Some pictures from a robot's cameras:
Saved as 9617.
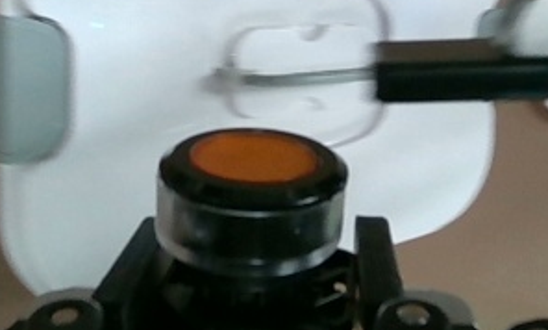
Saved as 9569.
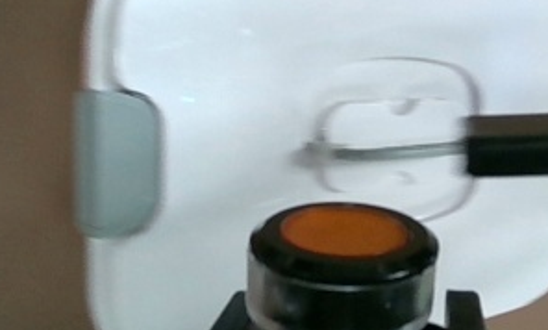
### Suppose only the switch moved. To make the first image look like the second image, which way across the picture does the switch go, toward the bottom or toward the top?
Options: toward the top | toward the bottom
toward the bottom

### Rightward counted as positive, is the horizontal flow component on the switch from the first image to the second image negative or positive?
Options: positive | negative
positive

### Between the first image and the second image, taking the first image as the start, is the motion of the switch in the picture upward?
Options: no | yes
no

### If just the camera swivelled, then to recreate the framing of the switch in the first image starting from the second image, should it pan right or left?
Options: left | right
right

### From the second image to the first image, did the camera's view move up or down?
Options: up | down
down

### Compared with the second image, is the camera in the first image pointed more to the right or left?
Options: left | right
right

